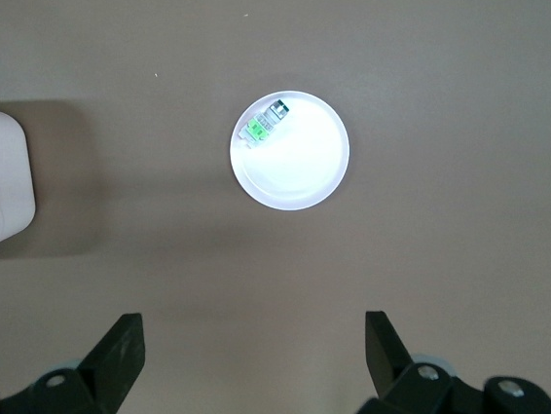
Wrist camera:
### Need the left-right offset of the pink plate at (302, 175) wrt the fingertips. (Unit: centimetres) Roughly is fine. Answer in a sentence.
To line the gripper up with the pink plate at (302, 175), it needs to move 5 centimetres right.

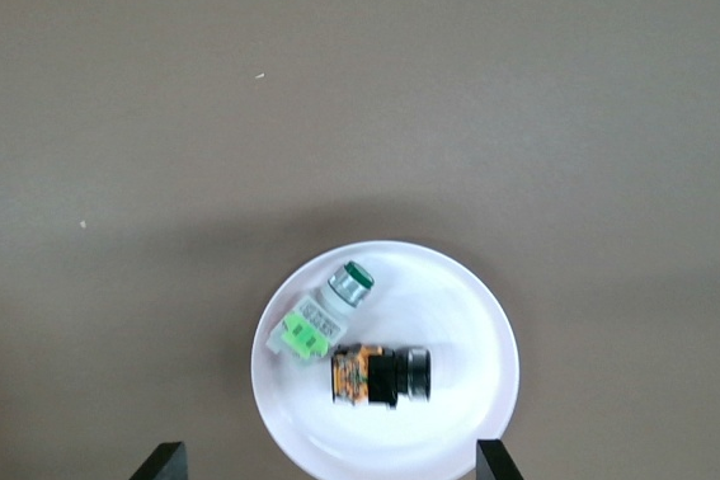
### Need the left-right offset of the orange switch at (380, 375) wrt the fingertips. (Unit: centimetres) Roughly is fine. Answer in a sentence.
To line the gripper up with the orange switch at (380, 375), it needs to move 2 centimetres right.

